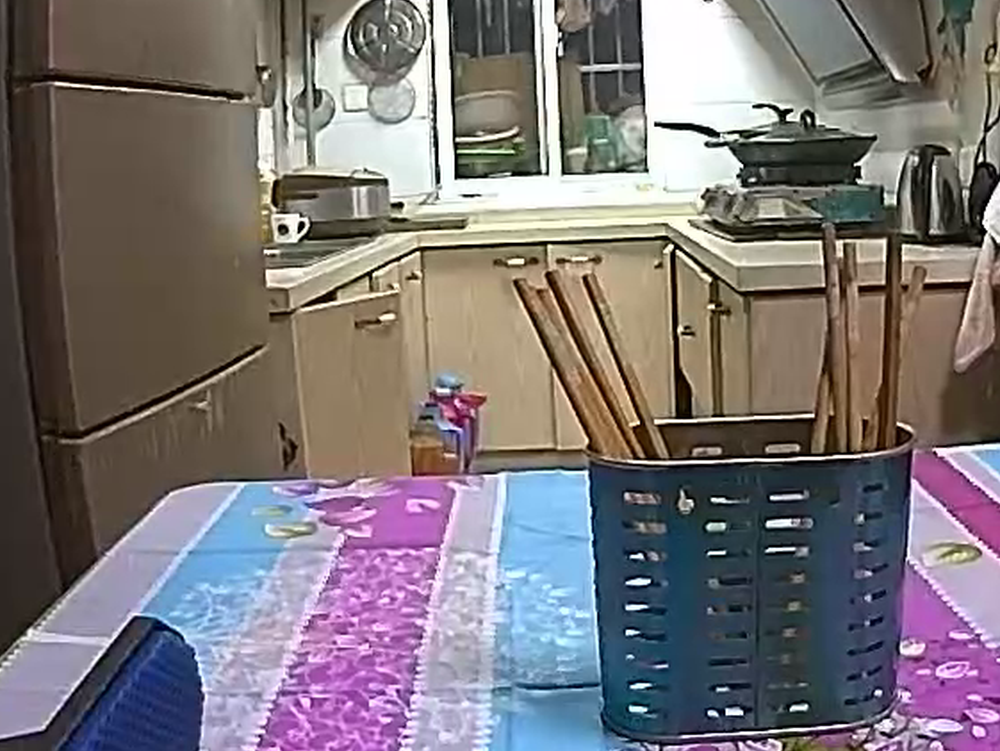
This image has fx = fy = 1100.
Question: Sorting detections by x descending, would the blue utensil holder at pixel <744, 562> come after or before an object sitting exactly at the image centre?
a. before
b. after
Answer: a.

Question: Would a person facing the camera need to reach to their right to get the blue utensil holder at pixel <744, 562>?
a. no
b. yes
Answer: a.

